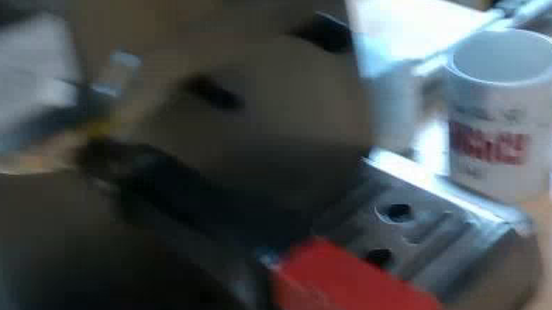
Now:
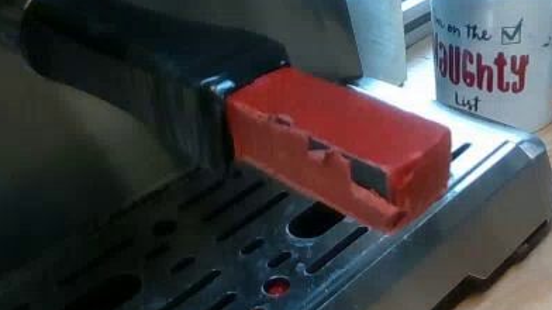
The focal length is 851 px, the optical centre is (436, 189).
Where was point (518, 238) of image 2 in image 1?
[508, 304]
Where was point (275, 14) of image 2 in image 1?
[305, 104]
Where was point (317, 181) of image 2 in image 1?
out of view
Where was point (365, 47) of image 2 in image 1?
[383, 113]
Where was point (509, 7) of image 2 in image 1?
[512, 94]
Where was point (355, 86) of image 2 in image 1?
[372, 158]
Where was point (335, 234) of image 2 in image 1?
hidden
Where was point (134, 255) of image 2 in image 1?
out of view
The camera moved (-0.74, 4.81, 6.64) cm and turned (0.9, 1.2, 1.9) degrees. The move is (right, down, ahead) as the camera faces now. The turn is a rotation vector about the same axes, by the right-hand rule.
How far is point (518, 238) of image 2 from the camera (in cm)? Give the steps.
Match in image 1: (508, 304)
Lens distortion: small
Without the rotation = (508, 304) rotated by (-0.9, -1.2, -1.9) degrees = (494, 315)
Shift in y = 315 - 238 = 77 px
Pixels from centre = 315 - 189 = 126 px
Depth = (focal length × move down - pixels from centre × move ahead) / shift = (851 × 4.81 - 126 × 6.64) / 77 = (4093.31 - 836.64) / 77 = 3256.67 / 77 = 42.3 cm
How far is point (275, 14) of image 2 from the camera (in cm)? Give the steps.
Match in image 1: (305, 104)
Lens distortion: small
Without the rotation = (305, 104) rotated by (-0.9, -1.2, -1.9) degrees = (284, 122)
Shift in y = 122 - 14 = 108 px
Pixels from centre = 122 - 189 = -67 px
Depth = (focal length × move down - pixels from centre × move ahead) / shift = (851 × 4.81 - (-67) × 6.64) / 108 = (4093.31 - (-444.88)) / 108 = 4538.19 / 108 = 42.0 cm
